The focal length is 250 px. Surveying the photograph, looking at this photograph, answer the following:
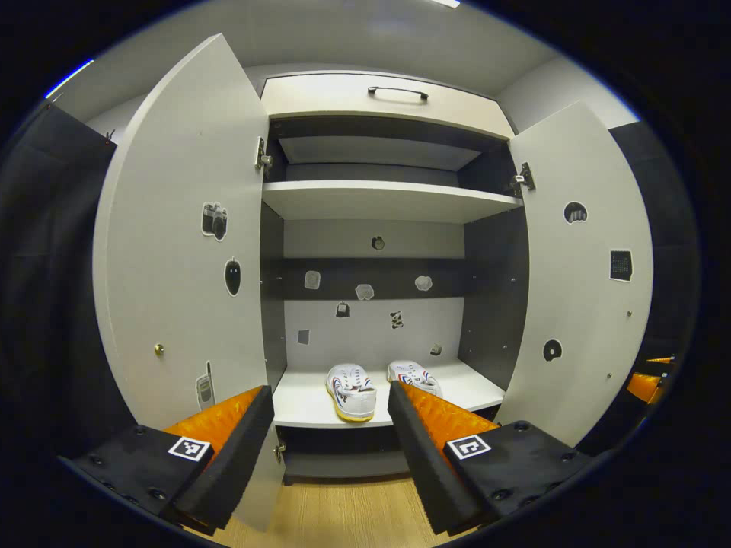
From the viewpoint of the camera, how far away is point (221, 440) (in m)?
0.067

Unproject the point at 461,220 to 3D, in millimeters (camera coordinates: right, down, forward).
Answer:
(275, -169, 635)

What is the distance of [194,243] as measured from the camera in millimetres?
163

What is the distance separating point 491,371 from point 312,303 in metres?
0.524

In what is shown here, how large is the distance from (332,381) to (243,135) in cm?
54.7

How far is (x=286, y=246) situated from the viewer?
2.085 feet

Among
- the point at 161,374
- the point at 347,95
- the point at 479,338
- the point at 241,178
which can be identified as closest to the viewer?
the point at 161,374

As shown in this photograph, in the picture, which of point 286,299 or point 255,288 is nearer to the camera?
point 255,288

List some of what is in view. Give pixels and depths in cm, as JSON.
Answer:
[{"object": "shoe cabinet", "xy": [376, 202], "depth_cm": 49.8}]

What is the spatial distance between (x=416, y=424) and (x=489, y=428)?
1.46 inches

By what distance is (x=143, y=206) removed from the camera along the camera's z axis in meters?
0.096

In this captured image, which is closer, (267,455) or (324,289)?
(267,455)

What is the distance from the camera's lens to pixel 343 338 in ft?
2.140

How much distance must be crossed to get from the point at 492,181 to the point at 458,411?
599 mm

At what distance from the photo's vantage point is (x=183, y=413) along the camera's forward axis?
0.115 metres

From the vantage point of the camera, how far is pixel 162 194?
11.3 cm

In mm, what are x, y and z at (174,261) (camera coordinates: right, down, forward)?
(-136, -11, 135)

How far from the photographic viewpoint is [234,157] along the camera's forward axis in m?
0.229
